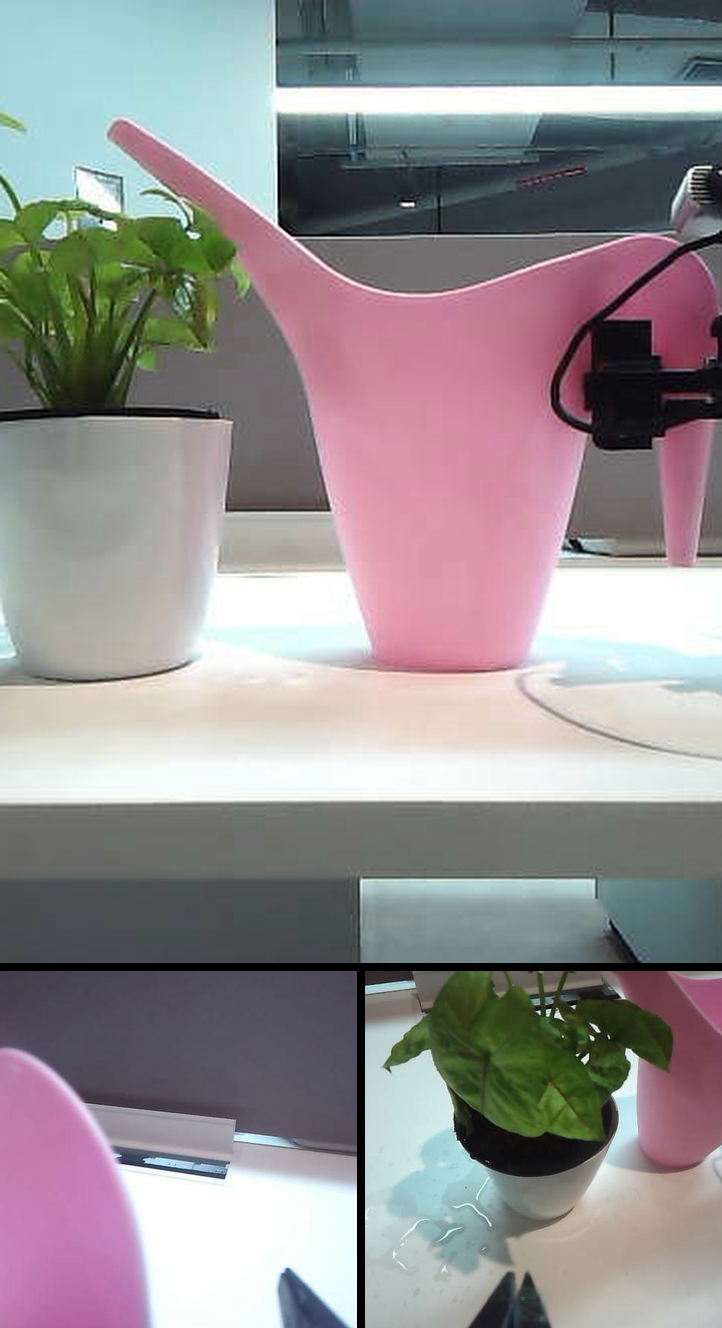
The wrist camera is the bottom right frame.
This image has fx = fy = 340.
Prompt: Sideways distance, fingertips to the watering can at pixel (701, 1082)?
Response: right 13.4cm

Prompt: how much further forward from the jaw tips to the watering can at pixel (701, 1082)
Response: 21.5cm

